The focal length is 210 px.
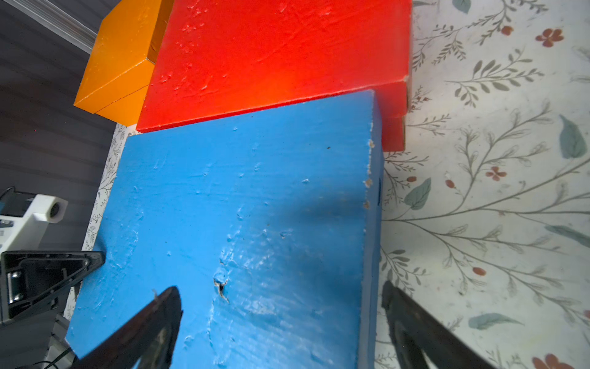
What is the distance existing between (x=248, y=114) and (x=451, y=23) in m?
0.249

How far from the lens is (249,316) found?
13.6 cm

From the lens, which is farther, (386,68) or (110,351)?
(386,68)

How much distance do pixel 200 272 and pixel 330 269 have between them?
109mm

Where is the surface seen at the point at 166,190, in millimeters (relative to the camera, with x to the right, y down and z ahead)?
(-127, 10, 219)

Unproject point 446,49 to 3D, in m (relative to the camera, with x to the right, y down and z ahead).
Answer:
(0.177, -0.135, 0.226)

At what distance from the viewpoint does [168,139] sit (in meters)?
0.242

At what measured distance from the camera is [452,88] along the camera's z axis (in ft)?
0.704

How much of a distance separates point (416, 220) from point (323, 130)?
138 mm

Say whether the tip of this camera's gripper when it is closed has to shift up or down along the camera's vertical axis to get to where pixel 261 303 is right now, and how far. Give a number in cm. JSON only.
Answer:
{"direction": "down", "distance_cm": 2.4}

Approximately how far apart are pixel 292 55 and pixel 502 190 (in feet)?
0.691

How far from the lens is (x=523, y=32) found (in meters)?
0.196

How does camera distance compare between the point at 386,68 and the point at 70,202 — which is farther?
the point at 70,202

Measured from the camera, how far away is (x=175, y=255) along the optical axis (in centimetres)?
18.7

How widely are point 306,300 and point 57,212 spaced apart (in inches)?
14.93

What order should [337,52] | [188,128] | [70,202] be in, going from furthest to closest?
[70,202], [188,128], [337,52]

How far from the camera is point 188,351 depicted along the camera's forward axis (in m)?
0.154

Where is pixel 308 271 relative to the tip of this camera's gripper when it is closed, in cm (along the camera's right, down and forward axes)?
(1.3, 0.0, 2.9)

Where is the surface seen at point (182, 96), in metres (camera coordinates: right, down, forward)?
(-0.126, -0.095, 0.251)

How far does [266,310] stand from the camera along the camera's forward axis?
5.16 inches

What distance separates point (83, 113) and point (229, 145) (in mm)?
737

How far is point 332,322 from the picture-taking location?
0.111m

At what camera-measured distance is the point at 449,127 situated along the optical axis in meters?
0.208

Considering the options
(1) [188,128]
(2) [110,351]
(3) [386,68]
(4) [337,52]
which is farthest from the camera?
(1) [188,128]

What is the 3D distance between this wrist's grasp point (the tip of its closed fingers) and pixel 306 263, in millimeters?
33

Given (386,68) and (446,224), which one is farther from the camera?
(446,224)

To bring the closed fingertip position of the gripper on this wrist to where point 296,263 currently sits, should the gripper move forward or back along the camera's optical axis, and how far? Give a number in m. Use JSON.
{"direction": "forward", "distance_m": 0.033}
